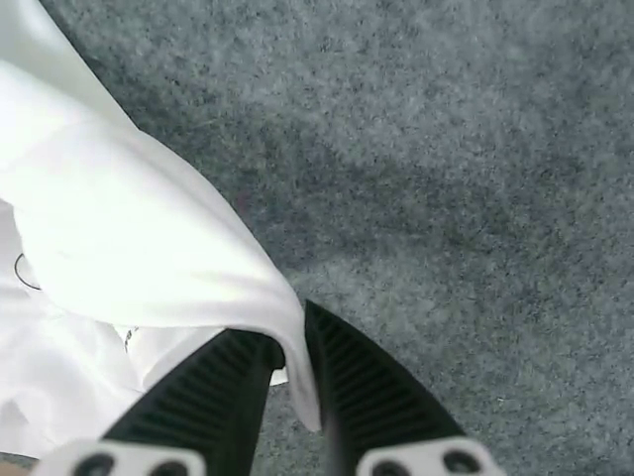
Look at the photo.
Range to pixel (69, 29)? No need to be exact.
Estimated at 19cm.
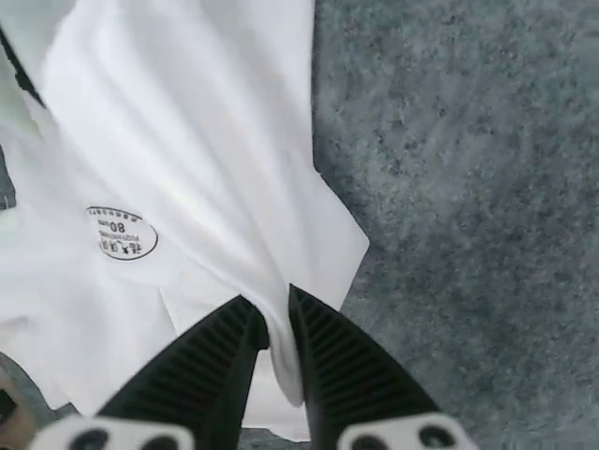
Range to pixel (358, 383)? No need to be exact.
Estimated at 9cm.
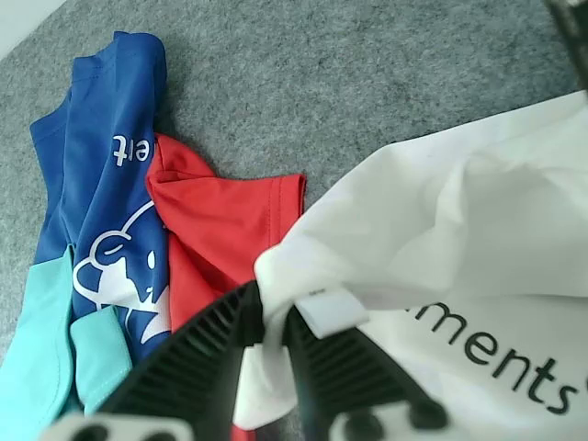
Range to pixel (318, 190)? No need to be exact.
Estimated at 23cm.
